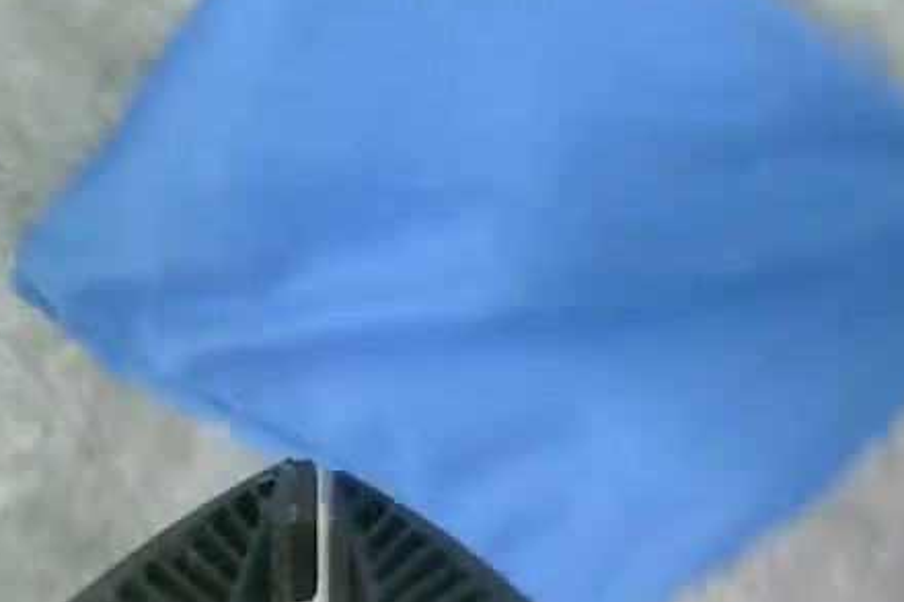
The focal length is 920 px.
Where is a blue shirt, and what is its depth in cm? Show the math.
Location: (526, 257)
Edge pixels: (202, 0), (843, 464)
Apparent size = sqrt((843 - 202)**2 + (464 - 0)**2) = 791 px
Physical size ~ 18.6 cm
Depth = focal length * physical size / apparent size = 920 * 18.6 / 791 = 21.6 cm
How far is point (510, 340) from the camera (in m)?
0.220
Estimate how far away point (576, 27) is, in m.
0.201
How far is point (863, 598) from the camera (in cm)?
23.8
